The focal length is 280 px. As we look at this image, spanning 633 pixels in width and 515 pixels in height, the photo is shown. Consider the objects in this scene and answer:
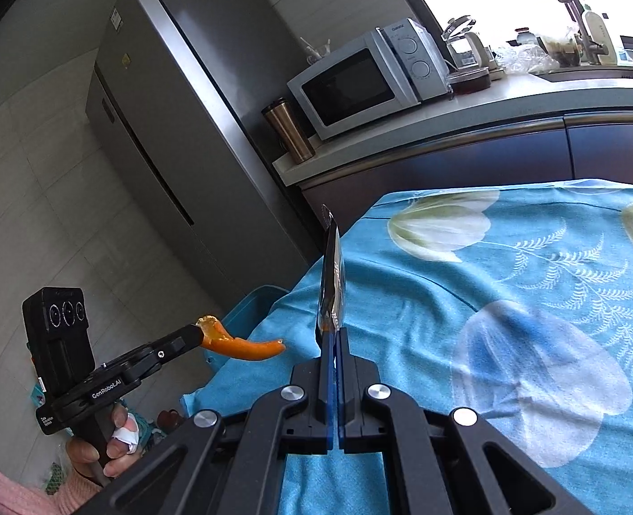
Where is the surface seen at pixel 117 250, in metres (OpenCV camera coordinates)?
(-1.013, -0.048, 1.141)

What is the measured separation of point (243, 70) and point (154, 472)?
916mm

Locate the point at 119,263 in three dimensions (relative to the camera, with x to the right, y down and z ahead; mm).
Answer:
(-1000, 18, 1144)

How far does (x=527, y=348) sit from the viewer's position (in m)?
0.137

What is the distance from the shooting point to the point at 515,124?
1.210 ft

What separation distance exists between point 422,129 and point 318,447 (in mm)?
565

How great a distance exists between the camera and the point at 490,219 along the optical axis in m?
0.257

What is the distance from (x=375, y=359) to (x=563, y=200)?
252 mm

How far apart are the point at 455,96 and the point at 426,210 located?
440mm

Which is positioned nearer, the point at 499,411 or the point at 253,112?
the point at 499,411

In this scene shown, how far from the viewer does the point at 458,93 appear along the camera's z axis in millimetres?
561

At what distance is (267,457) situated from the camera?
4.5 cm

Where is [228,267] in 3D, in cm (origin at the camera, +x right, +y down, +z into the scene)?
(-35.9, 4.0, 109.1)

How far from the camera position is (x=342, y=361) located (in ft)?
0.265

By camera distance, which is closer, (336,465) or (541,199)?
(336,465)

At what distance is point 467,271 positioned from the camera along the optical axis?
0.218 meters

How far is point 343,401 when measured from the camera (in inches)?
2.55

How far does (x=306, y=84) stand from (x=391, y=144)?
0.374m

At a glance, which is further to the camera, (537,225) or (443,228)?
(443,228)

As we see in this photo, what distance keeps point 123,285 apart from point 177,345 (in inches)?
51.12

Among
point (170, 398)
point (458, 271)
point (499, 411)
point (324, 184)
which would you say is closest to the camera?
point (499, 411)

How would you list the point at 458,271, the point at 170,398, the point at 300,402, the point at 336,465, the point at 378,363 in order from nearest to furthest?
1. the point at 300,402
2. the point at 336,465
3. the point at 378,363
4. the point at 458,271
5. the point at 170,398

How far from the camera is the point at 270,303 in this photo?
532 mm
